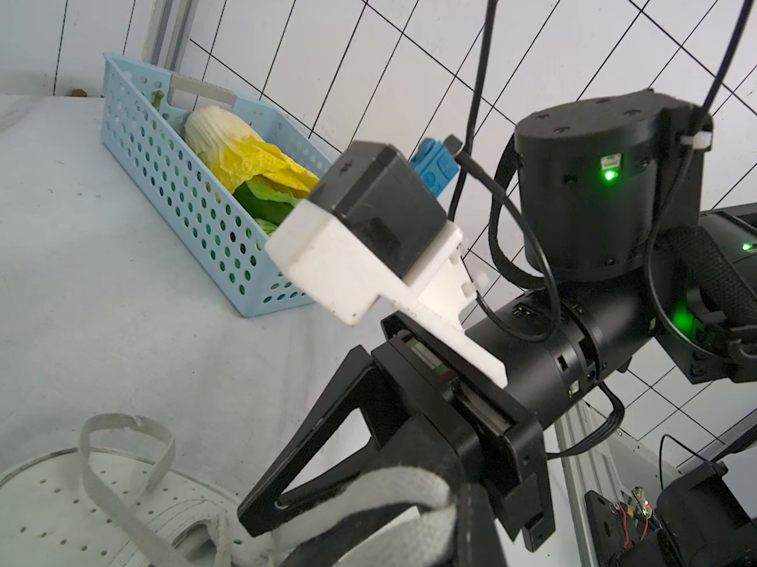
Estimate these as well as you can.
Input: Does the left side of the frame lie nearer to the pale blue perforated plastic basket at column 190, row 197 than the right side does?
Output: yes
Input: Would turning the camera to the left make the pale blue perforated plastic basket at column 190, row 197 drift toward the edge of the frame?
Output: no
